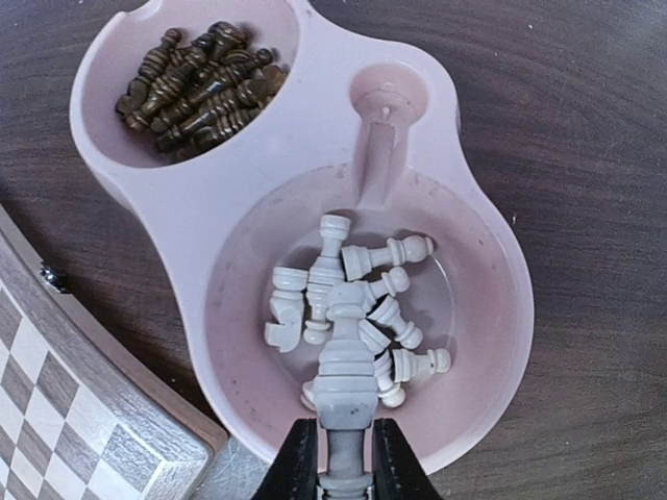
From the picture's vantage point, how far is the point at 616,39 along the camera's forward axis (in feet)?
0.66

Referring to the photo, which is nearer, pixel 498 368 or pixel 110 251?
pixel 498 368

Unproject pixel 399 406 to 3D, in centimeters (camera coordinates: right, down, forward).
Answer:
(2.9, 7.5, 15.3)

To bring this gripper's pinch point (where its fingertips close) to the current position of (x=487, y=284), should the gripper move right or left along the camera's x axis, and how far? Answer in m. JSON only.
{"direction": "right", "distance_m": 0.061}

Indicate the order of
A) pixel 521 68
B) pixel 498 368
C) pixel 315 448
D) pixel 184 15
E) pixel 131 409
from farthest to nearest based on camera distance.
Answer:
1. pixel 521 68
2. pixel 184 15
3. pixel 131 409
4. pixel 498 368
5. pixel 315 448

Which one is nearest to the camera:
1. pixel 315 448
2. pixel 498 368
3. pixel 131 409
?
pixel 315 448

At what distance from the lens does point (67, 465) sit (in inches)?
5.54

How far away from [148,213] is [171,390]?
10.1cm

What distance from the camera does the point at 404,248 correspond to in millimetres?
158

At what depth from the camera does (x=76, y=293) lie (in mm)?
179

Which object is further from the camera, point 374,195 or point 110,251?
point 110,251

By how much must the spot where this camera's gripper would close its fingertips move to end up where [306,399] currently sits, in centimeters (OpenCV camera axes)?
(-1.6, 1.6, 6.0)

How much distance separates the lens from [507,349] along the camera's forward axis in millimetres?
127

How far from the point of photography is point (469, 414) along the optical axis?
0.13m

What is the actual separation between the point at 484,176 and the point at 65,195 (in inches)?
10.45

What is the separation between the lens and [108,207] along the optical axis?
0.608 ft

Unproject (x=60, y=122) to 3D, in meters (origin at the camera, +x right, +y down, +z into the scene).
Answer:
(-0.206, -0.093, 0.195)

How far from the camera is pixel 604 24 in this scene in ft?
0.66

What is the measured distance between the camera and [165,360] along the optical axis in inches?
6.84

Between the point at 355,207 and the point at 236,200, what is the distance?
0.184ft

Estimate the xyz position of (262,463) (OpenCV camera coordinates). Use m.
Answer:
(-0.042, 0.118, 0.166)

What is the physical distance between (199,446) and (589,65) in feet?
1.15

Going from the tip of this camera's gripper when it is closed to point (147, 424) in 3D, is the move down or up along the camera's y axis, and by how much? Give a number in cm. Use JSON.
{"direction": "down", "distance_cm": 3.5}

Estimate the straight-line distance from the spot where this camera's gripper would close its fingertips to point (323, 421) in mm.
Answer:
14

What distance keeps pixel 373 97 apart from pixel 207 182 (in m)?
0.08

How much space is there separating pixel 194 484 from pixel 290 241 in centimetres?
13.6
